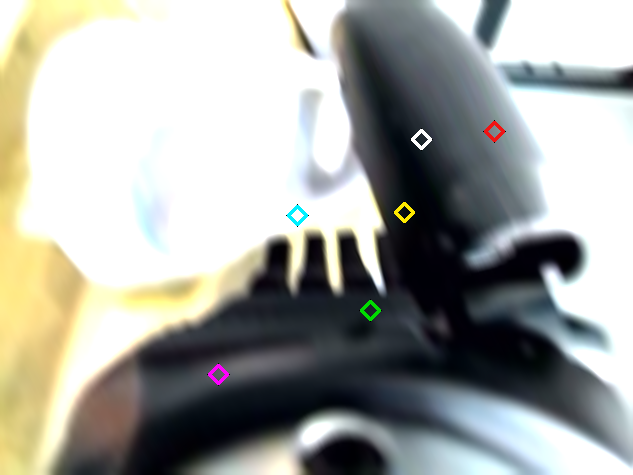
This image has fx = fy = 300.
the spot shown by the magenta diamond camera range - 4.9 centimeters
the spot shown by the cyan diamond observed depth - 17.4 centimeters
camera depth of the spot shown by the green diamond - 6.3 centimeters
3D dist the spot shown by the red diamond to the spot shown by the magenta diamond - 6.8 centimeters
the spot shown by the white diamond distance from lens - 6.3 centimeters
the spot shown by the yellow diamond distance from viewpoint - 6.4 centimeters
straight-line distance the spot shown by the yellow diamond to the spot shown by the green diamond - 2.2 centimeters
